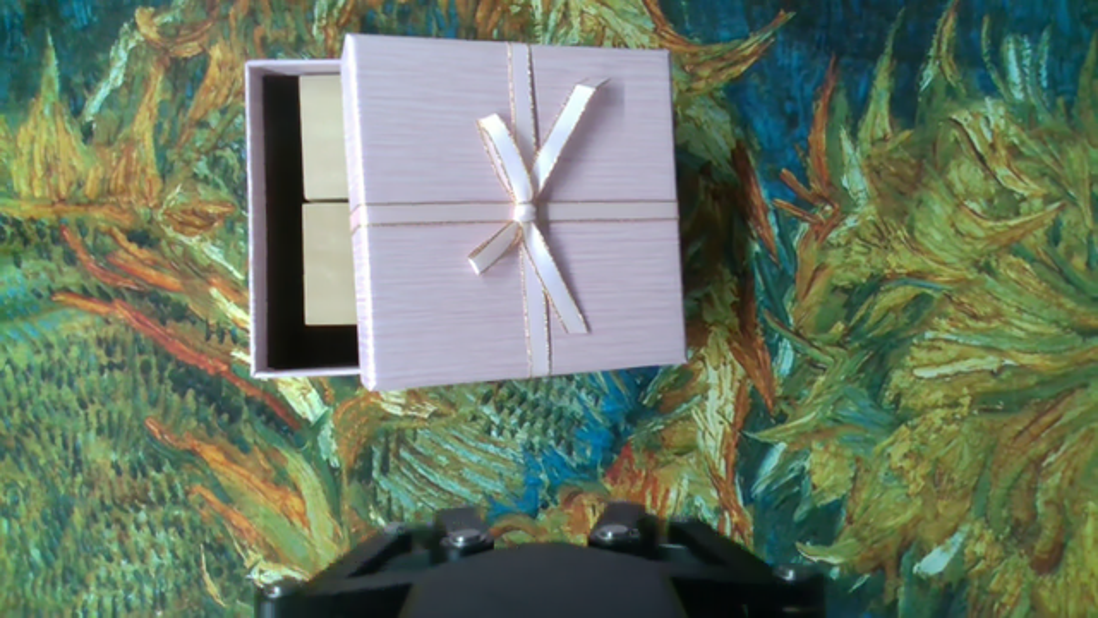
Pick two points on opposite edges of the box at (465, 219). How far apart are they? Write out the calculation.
Physical span ≈ 14.8 cm
Endpoints: (462, 41), (469, 381)
Span in pixels = √((469 − 462)² + (381 − 41)²) = 340 px
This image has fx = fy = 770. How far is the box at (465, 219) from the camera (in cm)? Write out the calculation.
Depth = focal length × physical span ÷ span in pixels = 770 × 14.8 ÷ 340 = 33.5 cm
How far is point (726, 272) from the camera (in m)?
0.43
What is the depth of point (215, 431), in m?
0.42
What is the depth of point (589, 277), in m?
0.35
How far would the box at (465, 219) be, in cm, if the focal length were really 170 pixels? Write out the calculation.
Depth = focal length × physical span ÷ span in pixels = 170 × 14.8 ÷ 340 = 7.4 cm
